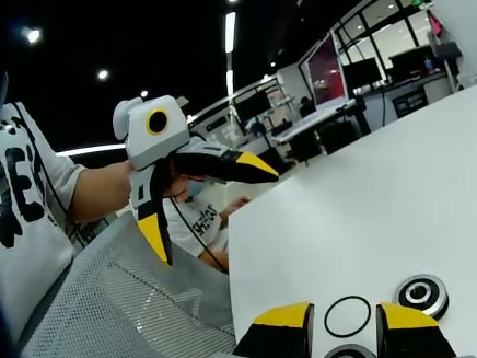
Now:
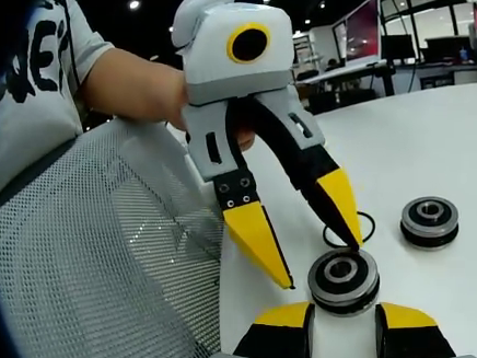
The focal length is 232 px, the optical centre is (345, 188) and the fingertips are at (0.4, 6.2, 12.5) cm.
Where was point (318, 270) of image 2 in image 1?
out of view
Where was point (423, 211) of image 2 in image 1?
[412, 296]
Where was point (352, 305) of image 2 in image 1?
out of view
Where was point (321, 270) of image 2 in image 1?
out of view
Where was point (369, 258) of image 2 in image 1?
[368, 355]
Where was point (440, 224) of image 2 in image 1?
[431, 304]
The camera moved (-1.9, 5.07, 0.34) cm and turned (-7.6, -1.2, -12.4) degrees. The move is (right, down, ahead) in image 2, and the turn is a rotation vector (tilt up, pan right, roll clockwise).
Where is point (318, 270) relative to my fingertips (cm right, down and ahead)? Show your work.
Match in image 1: out of view, so can't triangulate
Estimated depth ≈ 13.3 cm
Right of the camera ≈ -1.6 cm
Down from the camera ≈ 5.0 cm
Offset = (right, down, depth) - fingertips = (-1.6, 5.0, 13.3) - (0.4, 6.2, 12.5) = (-2.0, -1.2, 0.8) cm
Between the fingers? maybe
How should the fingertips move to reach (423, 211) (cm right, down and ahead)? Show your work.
Match in image 1: (412, 296)
Lens distortion: too large to triangulate
Estimated depth ≈ 16.3 cm
Right of the camera ≈ 5.8 cm
Down from the camera ≈ 1.7 cm
Offset = (right, down, depth) - fingertips = (5.8, 1.7, 16.3) - (0.4, 6.2, 12.5) = (5.4, -4.5, 3.8) cm
Between the fingers? no
